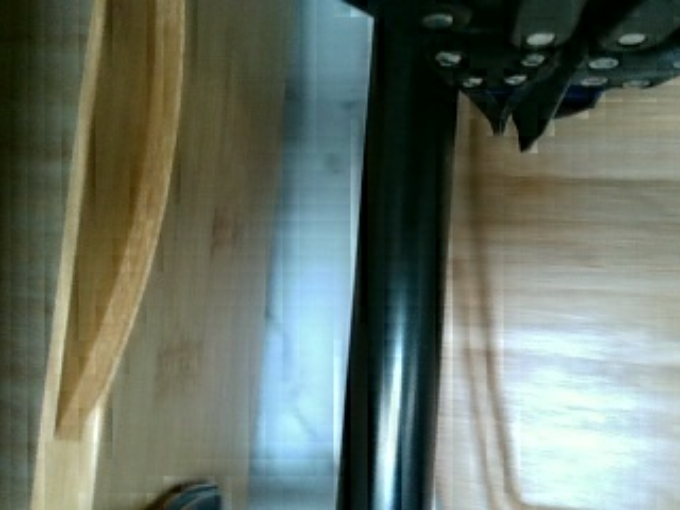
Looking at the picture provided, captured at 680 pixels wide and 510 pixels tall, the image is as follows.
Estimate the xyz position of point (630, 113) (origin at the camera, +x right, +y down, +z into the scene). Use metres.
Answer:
(0.091, -0.045, 0.201)

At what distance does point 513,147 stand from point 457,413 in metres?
0.087

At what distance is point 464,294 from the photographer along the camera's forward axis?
0.210 meters

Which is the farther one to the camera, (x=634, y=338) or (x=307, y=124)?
(x=307, y=124)

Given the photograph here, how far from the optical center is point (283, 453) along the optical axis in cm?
22.5

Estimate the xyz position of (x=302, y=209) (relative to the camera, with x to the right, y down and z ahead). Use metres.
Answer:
(-0.013, -0.016, 0.233)

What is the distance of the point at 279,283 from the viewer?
9.12 inches

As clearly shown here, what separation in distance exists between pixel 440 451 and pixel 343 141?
11.0 cm

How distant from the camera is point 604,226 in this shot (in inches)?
7.80

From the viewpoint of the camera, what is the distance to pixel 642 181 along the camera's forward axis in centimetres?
19.7

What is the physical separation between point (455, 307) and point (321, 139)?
0.250 feet

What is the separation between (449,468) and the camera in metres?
0.204

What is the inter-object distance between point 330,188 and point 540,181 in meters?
0.073

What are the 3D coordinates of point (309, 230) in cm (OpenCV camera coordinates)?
(-1.1, -0.9, 23.2)

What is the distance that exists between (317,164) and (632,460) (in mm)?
139

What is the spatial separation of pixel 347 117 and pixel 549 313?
97mm

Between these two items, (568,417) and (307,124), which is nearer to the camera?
(568,417)

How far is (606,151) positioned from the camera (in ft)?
0.658

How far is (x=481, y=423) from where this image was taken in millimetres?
202

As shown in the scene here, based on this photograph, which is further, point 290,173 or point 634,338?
point 290,173

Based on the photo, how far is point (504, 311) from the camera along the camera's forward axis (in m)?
0.204
